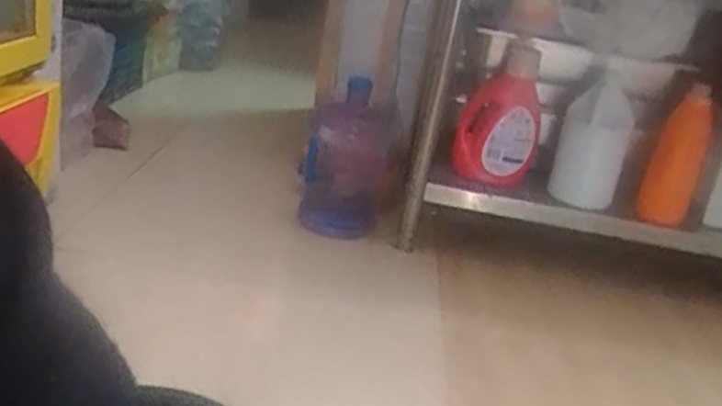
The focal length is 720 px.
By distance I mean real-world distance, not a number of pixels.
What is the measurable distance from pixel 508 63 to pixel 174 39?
158.3 centimetres

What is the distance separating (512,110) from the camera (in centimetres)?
162.8

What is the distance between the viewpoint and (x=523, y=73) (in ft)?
5.471

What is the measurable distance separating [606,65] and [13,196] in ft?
5.468

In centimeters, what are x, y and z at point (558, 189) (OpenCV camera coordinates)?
(49.6, -3.4, 182.6)

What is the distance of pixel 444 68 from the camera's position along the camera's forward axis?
5.318 ft

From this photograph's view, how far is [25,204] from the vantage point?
0.906ft

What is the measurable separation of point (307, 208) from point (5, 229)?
1562 mm

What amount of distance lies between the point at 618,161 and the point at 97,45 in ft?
4.154

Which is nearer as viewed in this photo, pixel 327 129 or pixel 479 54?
pixel 327 129

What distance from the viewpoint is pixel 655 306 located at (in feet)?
5.272

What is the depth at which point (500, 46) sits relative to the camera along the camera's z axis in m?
1.759

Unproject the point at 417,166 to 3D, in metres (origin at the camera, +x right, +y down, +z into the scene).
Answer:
(0.130, -0.084, 1.669)

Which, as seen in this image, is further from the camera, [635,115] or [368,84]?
[368,84]

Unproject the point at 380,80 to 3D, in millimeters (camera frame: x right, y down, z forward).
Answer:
(50, -312, 1843)

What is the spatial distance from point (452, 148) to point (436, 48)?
0.265 meters

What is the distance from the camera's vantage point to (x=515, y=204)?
174.1 cm

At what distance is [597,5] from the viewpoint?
1892 millimetres

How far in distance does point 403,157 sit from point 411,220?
0.490ft

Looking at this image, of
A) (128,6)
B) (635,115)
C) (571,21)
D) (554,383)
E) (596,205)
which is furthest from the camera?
(128,6)

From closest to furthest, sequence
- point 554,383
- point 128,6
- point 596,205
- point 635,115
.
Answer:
1. point 554,383
2. point 635,115
3. point 596,205
4. point 128,6

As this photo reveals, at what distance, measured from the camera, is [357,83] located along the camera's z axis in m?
1.831

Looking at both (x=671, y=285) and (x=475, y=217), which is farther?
(x=671, y=285)
